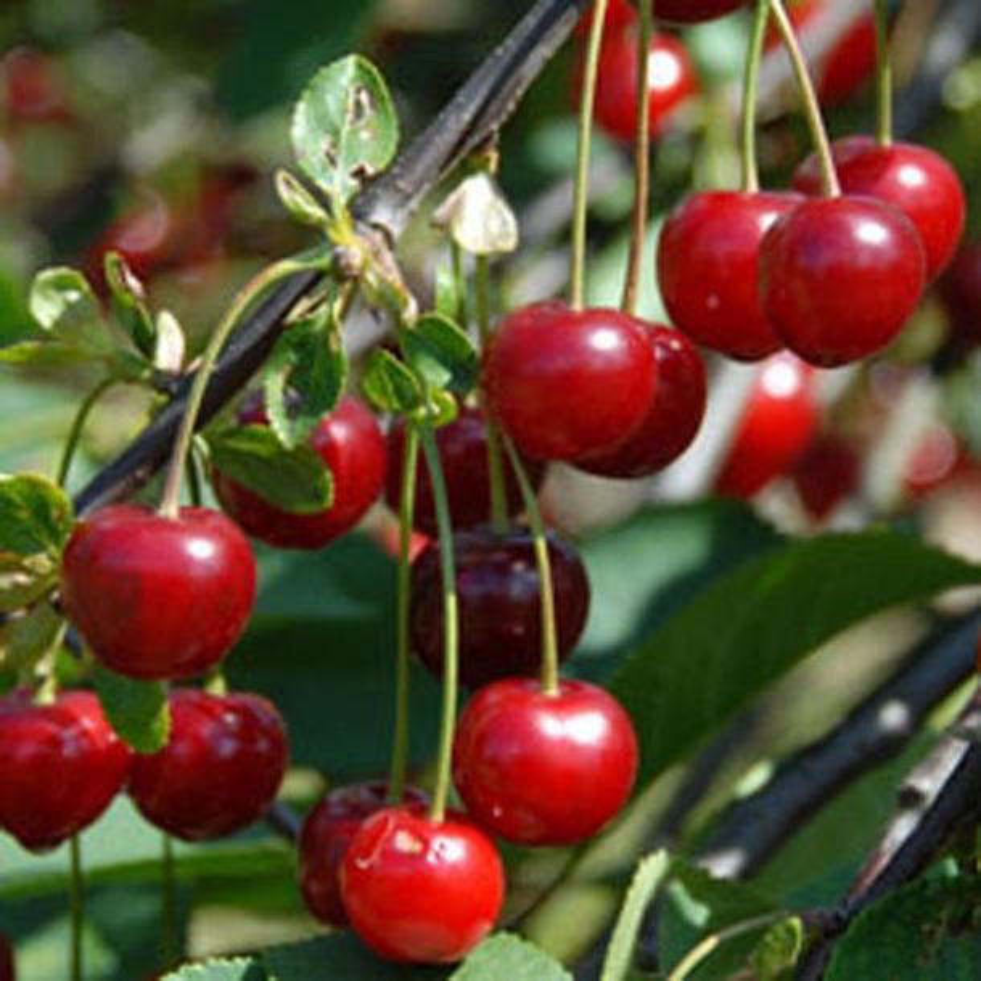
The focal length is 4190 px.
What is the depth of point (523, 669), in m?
0.467
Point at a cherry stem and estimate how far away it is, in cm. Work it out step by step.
Pixel: (446, 631)
Opposite edges: (426, 428), (443, 817)
Apparent size = √((443 − 426)² + (817 − 428)²) = 389 px
True size ≈ 4.1 cm
Depth = focal length × true size / apparent size = 4190 × 4.1 / 389 = 44.2 cm
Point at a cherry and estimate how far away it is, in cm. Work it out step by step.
Pixel: (158, 589)
Opposite edges: (61, 576), (253, 600)
Apparent size = √((253 − 61)² + (600 − 576)²) = 193 px
True size ≈ 2.0 cm
Depth = focal length × true size / apparent size = 4190 × 2.0 / 193 = 43.4 cm
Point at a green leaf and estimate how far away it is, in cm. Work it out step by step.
Pixel: (344, 127)
Opposite edges: (335, 200), (354, 55)
Apparent size = √((354 − 335)² + (200 − 55)²) = 146 px
True size ≈ 1.5 cm
Depth = focal length × true size / apparent size = 4190 × 1.5 / 146 = 43.0 cm
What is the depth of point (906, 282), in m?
0.447
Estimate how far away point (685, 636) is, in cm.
55.4
